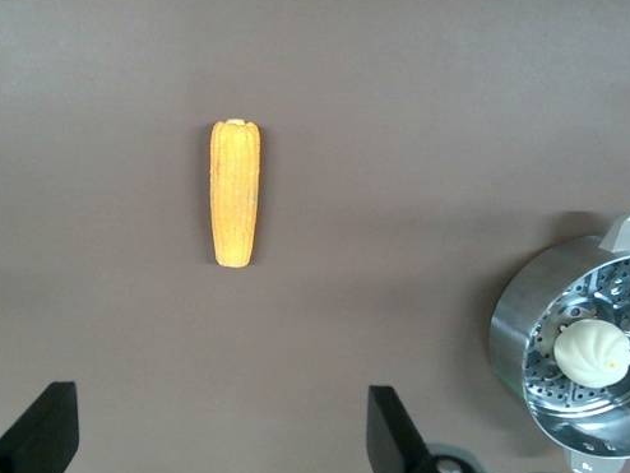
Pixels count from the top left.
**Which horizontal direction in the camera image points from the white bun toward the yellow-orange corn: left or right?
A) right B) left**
B

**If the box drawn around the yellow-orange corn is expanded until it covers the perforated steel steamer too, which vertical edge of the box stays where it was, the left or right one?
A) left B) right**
A

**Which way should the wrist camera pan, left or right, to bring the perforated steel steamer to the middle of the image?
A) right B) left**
A

